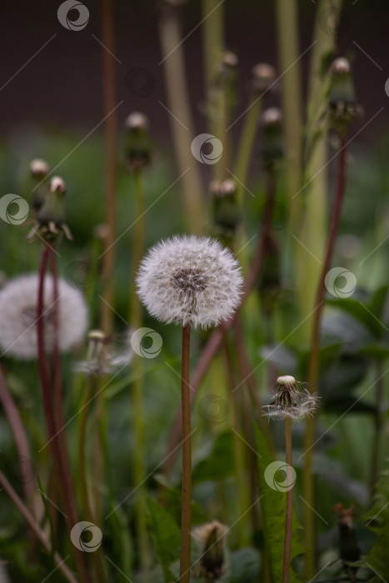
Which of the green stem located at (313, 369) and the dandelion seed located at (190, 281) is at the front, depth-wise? The dandelion seed.
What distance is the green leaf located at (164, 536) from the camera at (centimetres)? 49.2 centimetres.
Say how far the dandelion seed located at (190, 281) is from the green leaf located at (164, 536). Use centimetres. 13.2 centimetres.
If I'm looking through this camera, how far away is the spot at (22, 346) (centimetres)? 55.0 centimetres.
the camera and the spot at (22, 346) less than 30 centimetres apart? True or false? False.
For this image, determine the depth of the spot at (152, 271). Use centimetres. 44.4 centimetres.
